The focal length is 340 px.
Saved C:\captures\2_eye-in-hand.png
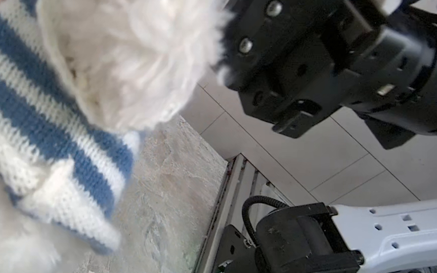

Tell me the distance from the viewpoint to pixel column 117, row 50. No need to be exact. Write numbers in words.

sixty-five millimetres

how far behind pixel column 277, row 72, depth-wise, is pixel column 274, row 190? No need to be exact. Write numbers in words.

five hundred seventy-five millimetres

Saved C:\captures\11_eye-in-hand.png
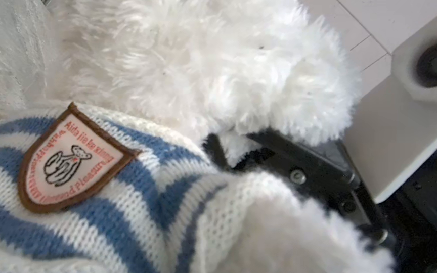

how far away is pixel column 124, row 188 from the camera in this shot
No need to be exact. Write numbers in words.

ninety-seven millimetres

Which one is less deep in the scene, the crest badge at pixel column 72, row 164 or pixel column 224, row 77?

the crest badge at pixel column 72, row 164

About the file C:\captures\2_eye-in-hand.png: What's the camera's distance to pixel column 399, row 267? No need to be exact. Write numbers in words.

four hundred thirty millimetres

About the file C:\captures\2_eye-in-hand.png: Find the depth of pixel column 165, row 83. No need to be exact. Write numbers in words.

sixty-eight millimetres

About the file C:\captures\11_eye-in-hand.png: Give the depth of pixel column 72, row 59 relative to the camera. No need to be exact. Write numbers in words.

one hundred twenty-four millimetres

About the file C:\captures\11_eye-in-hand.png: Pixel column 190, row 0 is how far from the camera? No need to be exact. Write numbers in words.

one hundred thirty-three millimetres

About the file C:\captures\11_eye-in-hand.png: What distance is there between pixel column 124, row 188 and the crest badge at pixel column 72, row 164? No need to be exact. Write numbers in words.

eighteen millimetres

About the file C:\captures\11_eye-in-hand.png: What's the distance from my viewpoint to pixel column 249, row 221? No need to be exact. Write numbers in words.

ninety-three millimetres

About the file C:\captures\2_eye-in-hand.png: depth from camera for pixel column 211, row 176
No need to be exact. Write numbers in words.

six hundred thirty-two millimetres

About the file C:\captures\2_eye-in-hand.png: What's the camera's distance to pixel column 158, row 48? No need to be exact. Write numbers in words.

sixty-four millimetres

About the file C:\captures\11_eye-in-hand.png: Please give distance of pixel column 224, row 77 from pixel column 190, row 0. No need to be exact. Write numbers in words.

thirty-one millimetres

